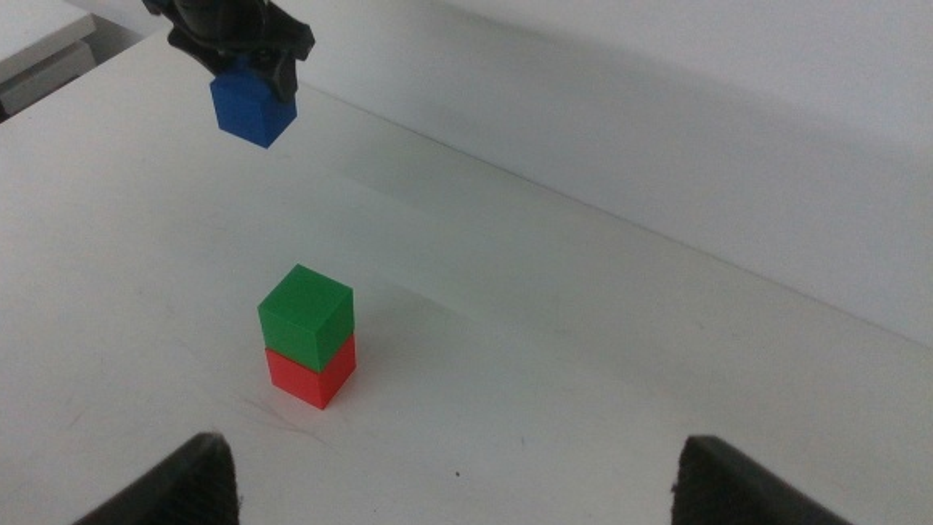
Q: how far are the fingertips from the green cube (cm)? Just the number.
40.9
